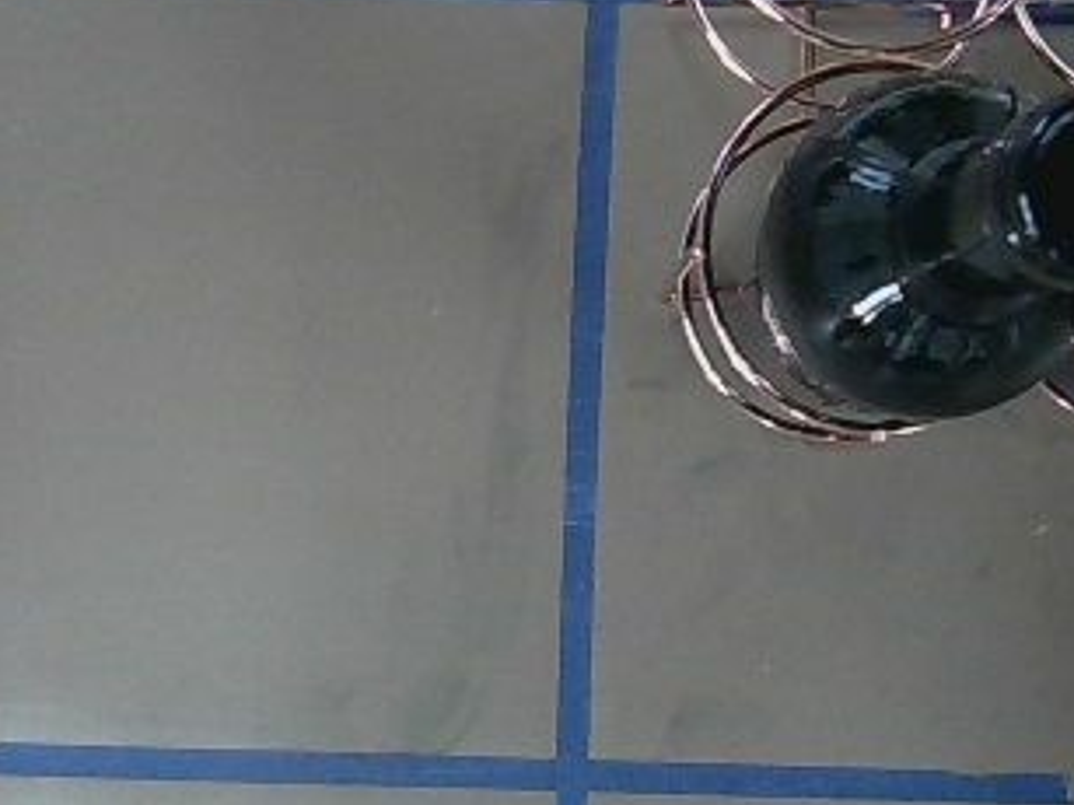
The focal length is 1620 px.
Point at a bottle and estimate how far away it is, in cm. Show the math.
Location: (942, 225)
Endpoints: (947, 413), (989, 87)
Size in pixels = √((989 − 947)² + (413 − 87)²) = 329 px
True size ≈ 6.7 cm
Distance = focal length × true size / size in pixels = 1620 × 6.7 / 329 = 33.0 cm
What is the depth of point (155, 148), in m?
0.480
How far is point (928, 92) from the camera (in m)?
0.318
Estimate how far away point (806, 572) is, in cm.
49.3
